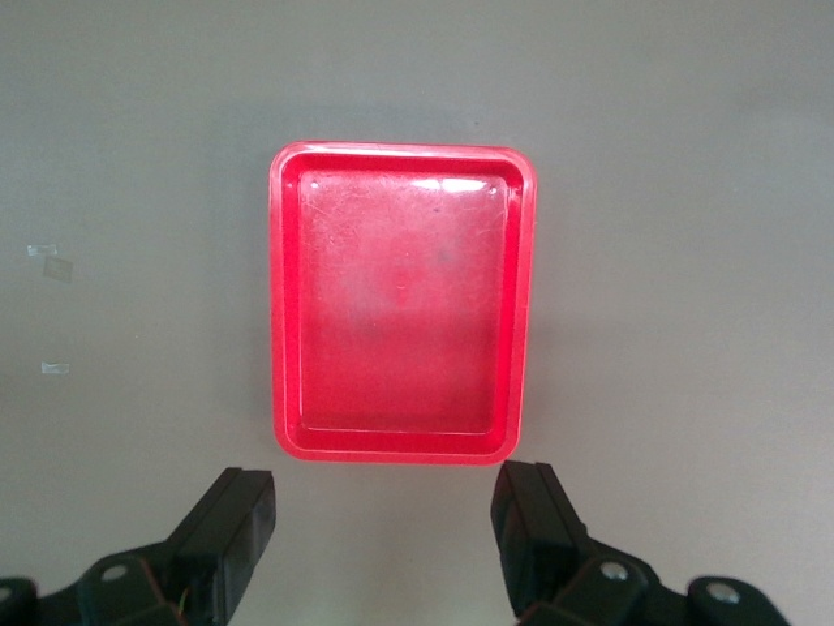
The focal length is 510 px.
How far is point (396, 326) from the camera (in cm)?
54.9
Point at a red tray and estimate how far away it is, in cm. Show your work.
Pixel: (400, 253)
Edge pixels: (395, 460), (403, 145)
Span in the image = √((403 − 395)² + (460 − 145)²) = 315 px
Real span ≈ 32.9 cm
Distance = focal length × real span / span in the image = 510 × 32.9 / 315 = 53.3 cm
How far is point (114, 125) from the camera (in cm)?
51.5
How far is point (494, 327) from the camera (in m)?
0.549
